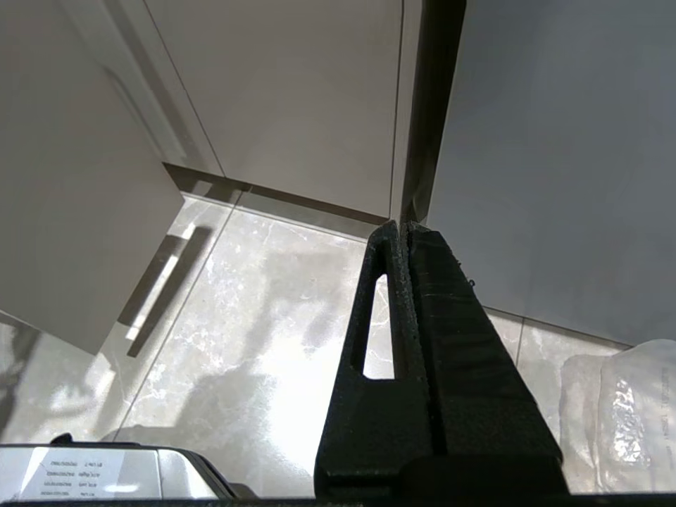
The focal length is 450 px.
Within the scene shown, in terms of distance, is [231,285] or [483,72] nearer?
[483,72]

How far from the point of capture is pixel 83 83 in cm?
57.1

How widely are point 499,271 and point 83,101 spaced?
0.614 metres

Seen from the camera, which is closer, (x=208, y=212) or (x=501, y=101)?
(x=501, y=101)

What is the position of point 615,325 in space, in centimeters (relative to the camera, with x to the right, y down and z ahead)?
(44.8, 11.7, 69.6)

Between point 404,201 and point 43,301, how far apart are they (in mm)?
535

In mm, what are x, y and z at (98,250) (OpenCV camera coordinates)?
(-342, -4, 669)

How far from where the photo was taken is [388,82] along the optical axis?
53.6cm

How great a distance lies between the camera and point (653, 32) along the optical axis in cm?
29.5

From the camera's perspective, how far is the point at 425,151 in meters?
0.660

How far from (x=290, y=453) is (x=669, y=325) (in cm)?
62.2

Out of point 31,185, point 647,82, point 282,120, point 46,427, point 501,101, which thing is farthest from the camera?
point 46,427

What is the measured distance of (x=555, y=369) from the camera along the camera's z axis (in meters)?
0.821

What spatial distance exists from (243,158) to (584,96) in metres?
0.574

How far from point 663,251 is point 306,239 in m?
0.603

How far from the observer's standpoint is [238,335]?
0.841 meters

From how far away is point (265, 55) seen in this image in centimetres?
56.5

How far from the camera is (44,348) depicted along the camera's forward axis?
2.833 feet

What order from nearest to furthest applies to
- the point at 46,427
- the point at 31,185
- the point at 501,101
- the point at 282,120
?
the point at 501,101, the point at 31,185, the point at 282,120, the point at 46,427

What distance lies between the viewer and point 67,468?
20.33 inches

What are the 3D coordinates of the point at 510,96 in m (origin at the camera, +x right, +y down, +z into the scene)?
(0.152, -0.139, 0.389)

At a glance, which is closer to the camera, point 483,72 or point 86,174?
point 483,72

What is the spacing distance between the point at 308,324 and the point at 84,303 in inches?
14.04
